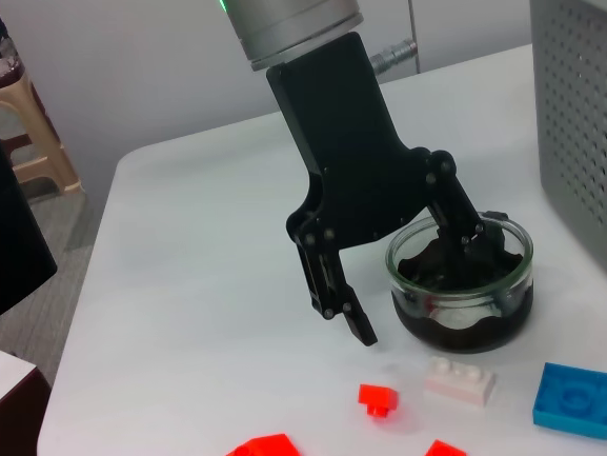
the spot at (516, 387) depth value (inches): 12.3
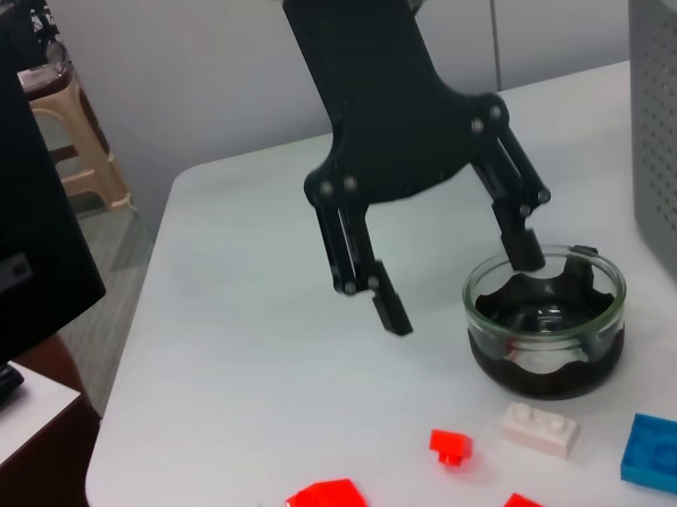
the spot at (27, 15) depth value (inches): 132.3
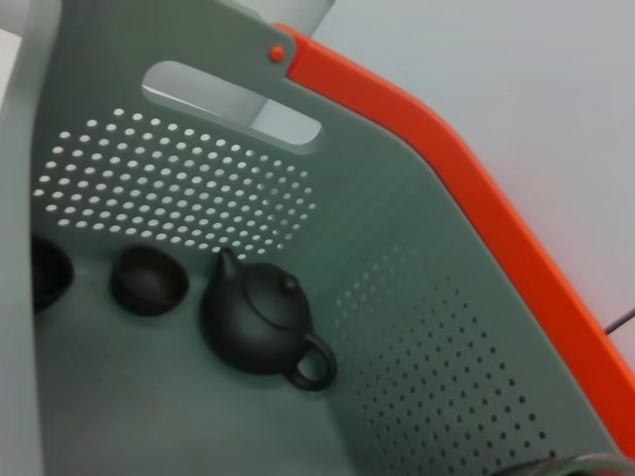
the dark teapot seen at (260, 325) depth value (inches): 14.3
